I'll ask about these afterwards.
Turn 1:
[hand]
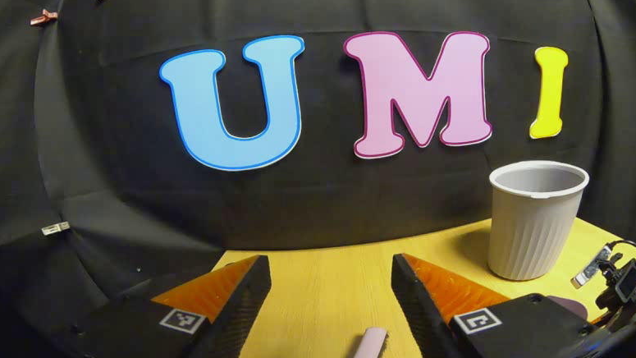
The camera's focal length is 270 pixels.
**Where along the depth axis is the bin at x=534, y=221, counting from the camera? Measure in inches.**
~14.4 inches

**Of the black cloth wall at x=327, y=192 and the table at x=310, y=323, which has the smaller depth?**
The table

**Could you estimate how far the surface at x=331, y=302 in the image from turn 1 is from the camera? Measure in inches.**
~20.1 inches

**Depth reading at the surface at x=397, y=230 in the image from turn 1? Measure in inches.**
~26.6 inches

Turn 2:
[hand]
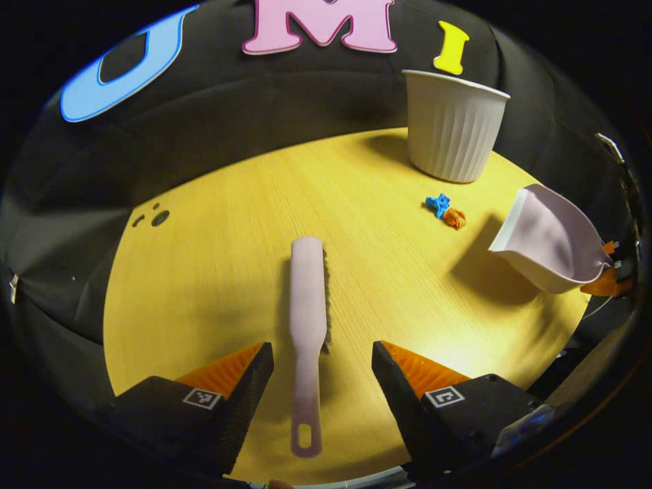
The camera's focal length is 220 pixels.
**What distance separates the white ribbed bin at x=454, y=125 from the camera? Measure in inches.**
~10.9 inches

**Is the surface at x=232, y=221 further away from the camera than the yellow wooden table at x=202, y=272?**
Yes

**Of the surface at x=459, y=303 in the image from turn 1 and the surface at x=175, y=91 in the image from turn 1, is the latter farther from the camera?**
Yes

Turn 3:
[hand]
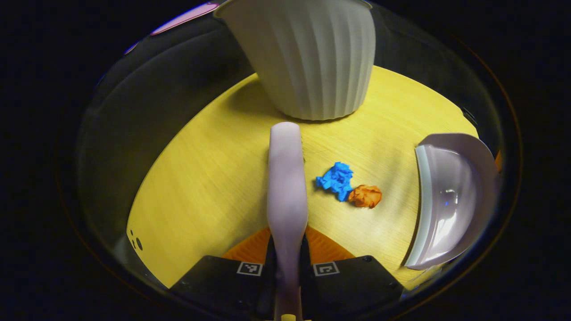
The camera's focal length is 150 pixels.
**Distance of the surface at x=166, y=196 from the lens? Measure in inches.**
~7.8 inches

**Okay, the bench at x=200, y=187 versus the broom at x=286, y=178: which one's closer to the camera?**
The broom

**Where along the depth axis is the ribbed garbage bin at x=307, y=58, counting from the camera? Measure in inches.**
~4.2 inches

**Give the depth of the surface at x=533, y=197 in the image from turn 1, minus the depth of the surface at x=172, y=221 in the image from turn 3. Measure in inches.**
7.0 inches

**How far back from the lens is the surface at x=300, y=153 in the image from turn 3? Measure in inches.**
~5.5 inches

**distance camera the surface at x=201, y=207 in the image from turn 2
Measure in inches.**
~15.0 inches

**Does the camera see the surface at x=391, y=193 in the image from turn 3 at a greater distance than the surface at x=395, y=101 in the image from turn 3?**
No

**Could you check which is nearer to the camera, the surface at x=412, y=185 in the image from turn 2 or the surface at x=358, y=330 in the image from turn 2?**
The surface at x=358, y=330 in the image from turn 2

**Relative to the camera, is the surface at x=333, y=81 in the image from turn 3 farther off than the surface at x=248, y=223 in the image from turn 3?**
No

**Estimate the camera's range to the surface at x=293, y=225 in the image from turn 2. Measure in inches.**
~13.0 inches

